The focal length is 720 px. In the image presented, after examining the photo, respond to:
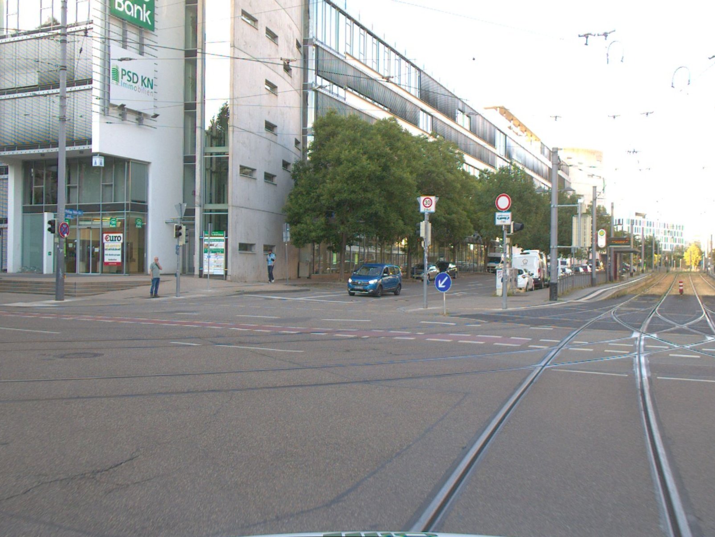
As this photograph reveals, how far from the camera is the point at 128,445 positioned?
6332mm

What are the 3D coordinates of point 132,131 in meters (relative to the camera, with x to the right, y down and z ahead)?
(-12.82, -7.44, 40.86)

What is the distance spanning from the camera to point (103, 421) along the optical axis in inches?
289

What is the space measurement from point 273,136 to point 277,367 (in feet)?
121

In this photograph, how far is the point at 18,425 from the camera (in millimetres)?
7098

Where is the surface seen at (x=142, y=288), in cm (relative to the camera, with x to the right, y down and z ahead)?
(-1083, 96, 3614)

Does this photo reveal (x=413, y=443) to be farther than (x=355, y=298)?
No

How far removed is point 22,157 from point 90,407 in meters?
38.1

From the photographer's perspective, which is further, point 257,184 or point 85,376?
point 257,184

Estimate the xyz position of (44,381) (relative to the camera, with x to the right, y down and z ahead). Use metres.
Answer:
(-4.30, 1.48, 9.83)

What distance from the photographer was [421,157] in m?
48.0

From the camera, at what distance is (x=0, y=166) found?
1697 inches

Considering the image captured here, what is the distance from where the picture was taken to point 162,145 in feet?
142

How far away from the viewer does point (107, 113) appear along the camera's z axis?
127 ft

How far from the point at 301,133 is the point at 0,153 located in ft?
67.0

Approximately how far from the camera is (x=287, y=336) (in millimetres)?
16652

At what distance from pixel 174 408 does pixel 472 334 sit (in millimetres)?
10953

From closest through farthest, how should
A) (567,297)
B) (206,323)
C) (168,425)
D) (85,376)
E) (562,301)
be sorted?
(168,425) → (85,376) → (206,323) → (562,301) → (567,297)

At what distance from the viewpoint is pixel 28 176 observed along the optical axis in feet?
148

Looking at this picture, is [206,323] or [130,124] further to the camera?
[130,124]

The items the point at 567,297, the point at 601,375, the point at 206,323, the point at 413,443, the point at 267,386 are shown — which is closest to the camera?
the point at 413,443

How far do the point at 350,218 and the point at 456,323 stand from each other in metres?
24.6

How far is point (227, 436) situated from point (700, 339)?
44.9ft
